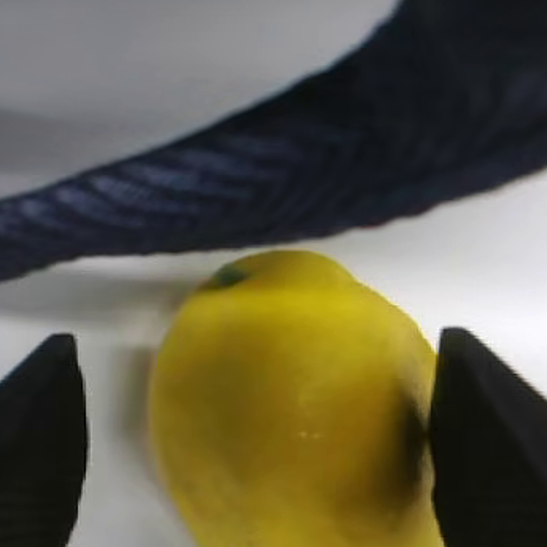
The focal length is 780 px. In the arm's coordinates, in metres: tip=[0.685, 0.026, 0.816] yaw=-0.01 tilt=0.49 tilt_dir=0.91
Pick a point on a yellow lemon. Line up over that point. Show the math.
Yellow lemon: pixel (291, 428)
Spot straight below the gripper: (255, 386)
Offset right in the image ≈ 0.003 m
Offset up in the image ≈ -0.004 m
Image right, in the arm's axes = (cos(yaw), sin(yaw)) = (cos(-0.01), sin(-0.01)) = (1.000, -0.010)
Image up, in the arm's axes = (-sin(yaw), cos(yaw)) = (0.010, 1.000)
Move = offset right × image right + offset up × image up = 0.003 × (1.000, -0.010) + (-0.004) × (0.010, 1.000) = (0.003, -0.004) m
Target = tip + move = (0.685, 0.026) + (0.003, -0.004) = (0.688, 0.022) m
Length of the move = √(0.003² + (-0.004)²) = 0.005 m
Already lined up (within 0.02 m)? 0.005 < 0.02, so yes
